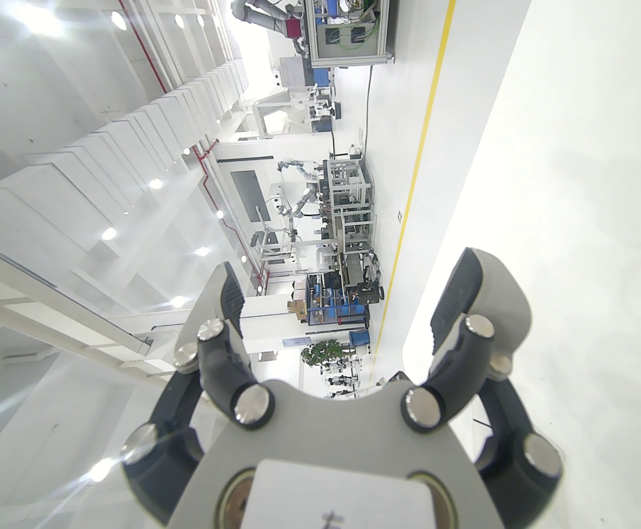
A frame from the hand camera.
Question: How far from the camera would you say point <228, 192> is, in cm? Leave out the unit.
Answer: 675.6

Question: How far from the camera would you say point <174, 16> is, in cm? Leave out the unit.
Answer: 468.4

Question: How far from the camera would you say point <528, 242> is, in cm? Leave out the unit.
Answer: 25.8

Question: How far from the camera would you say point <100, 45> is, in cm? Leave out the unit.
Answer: 388.0

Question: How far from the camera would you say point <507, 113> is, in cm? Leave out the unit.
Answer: 27.3

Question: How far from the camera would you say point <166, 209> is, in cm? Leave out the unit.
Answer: 479.8

